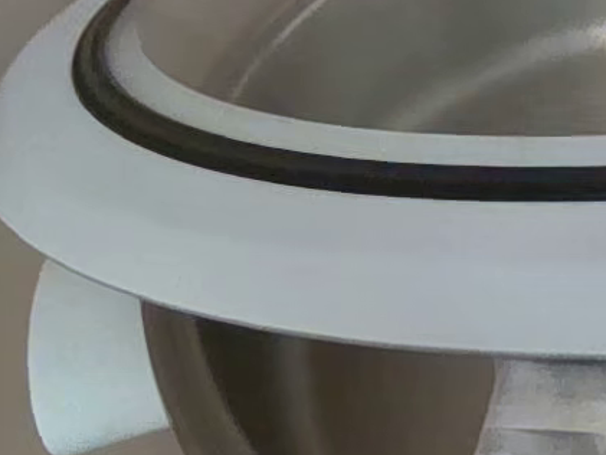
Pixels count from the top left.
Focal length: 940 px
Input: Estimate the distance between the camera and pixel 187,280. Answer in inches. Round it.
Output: By my estimate, pixel 187,280 is 5 inches from the camera.
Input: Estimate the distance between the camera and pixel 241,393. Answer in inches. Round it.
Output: By my estimate, pixel 241,393 is 10 inches from the camera.
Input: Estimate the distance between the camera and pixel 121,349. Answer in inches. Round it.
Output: By my estimate, pixel 121,349 is 11 inches from the camera.
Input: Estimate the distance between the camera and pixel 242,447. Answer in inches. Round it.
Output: By my estimate, pixel 242,447 is 9 inches from the camera.
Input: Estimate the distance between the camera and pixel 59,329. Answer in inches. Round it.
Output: By my estimate, pixel 59,329 is 12 inches from the camera.
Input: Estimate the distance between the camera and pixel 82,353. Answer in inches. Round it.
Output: By my estimate, pixel 82,353 is 11 inches from the camera.
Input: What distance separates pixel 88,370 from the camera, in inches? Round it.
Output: From where the picture was taken, pixel 88,370 is about 11 inches away.
